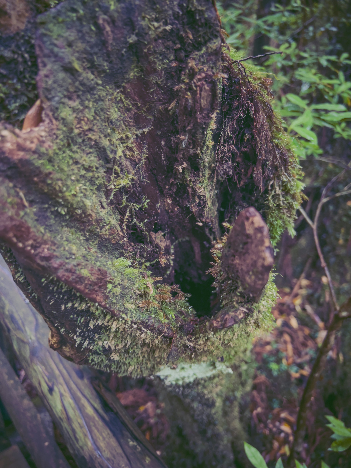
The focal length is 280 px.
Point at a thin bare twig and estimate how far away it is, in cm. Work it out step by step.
Position in the image: (255, 57)
Opposite edges: (229, 63), (281, 52)
Span in pixels = √((281 - 229)² + (63 - 52)²) = 53 px
Actual span ≈ 8.2 cm
Depth = focal length × actual span / span in pixels = 280 × 8.2 / 53 = 43.3 cm
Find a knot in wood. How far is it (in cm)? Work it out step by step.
Position in the image: (249, 253)
Opposite edges: (248, 208), (251, 297)
Span in pixels = √((251 - 248)² + (297 - 208)²) = 89 px
Actual span ≈ 11.8 cm
Depth = focal length × actual span / span in pixels = 280 × 11.8 / 89 = 37.1 cm
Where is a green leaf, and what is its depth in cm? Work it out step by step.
Position in the image: (329, 106)
Opposite edges: (311, 106), (346, 108)
Span in pixels = √((346 - 311)² + (108 - 106)²) = 35 px
Actual span ≈ 7.4 cm
Depth = focal length × actual span / span in pixels = 280 × 7.4 / 35 = 59.2 cm
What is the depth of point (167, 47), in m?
0.365
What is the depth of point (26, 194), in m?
0.331
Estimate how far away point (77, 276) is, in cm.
36.2
